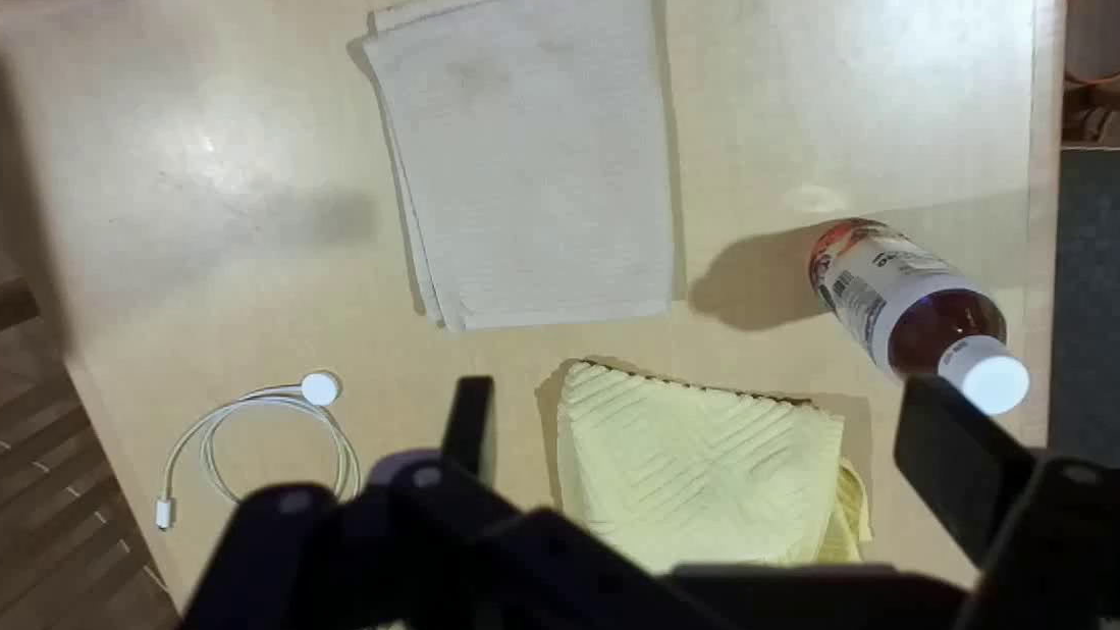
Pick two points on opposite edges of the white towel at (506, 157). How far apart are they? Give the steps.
True size ≈ 18.5 cm
Opposite edges: (396, 170), (666, 140)
Apparent size = √((666 - 396)² + (170 - 140)²) = 272 px
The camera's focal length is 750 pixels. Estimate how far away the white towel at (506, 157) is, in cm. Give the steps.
Depth = focal length · true size / apparent size = 750 · 18.5 / 272 = 51.0 cm
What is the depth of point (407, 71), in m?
0.494
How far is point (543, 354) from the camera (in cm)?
57.0
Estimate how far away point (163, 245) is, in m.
0.553
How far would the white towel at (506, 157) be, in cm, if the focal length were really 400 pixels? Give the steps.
Depth = focal length · true size / apparent size = 400 · 18.5 / 272 = 27.2 cm
